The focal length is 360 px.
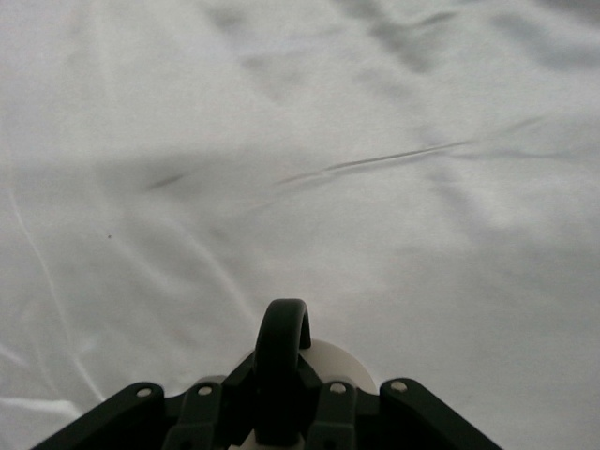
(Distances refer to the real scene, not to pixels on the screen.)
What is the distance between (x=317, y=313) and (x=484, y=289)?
123 mm

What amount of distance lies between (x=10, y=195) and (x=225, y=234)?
175 millimetres

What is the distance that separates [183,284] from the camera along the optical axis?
0.285 meters

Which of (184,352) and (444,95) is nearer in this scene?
(444,95)

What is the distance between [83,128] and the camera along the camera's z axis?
263 mm

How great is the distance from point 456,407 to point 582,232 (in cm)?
16.1

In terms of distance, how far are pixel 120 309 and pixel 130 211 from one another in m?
0.085

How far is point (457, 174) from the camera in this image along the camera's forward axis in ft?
0.798

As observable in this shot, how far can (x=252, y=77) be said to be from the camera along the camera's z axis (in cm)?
24.2

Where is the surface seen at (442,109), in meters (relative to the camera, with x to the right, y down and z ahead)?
(0.091, -0.076, 0.234)

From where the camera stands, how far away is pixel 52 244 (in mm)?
289

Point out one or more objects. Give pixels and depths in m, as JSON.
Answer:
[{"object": "white mug", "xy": [344, 365], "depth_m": 0.182}]

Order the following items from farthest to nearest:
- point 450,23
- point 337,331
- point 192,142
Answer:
point 337,331, point 192,142, point 450,23

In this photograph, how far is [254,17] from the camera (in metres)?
0.233

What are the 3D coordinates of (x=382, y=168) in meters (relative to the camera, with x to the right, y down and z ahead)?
(0.055, -0.040, 0.247)

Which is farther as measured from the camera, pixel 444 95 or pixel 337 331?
pixel 337 331

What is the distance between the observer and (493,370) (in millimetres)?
275

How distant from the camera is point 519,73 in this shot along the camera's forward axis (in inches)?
8.83
